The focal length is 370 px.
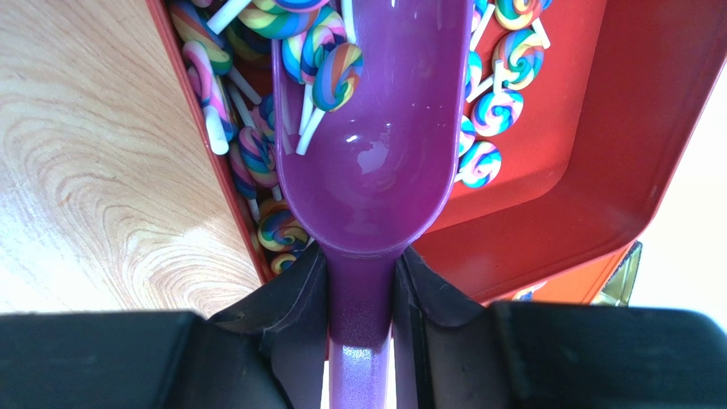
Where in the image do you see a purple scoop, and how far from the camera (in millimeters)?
[375,145], 116 millimeters

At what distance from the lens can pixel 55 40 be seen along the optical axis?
112 mm

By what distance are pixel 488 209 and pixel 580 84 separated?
8.2cm

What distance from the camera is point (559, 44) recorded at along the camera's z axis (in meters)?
0.176

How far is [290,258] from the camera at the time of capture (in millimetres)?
160

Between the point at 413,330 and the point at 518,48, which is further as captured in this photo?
the point at 518,48

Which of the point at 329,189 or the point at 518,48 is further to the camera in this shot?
the point at 518,48

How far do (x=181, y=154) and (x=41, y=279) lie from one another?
0.223ft

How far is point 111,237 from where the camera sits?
143 millimetres

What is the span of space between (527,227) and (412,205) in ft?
0.415

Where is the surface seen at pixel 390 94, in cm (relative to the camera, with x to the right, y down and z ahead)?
(1.0, -3.3, 11.3)

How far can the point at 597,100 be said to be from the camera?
0.192 meters

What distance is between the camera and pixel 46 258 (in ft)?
0.436

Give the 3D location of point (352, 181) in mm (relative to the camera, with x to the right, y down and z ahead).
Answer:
(-2, -7, 116)

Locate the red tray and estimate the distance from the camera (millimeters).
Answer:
[598, 128], 196 millimeters

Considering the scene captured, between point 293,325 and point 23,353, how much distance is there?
0.039m

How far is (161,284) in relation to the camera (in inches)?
6.40

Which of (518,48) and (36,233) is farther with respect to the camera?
(518,48)

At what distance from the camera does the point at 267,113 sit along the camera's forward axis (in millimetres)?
125
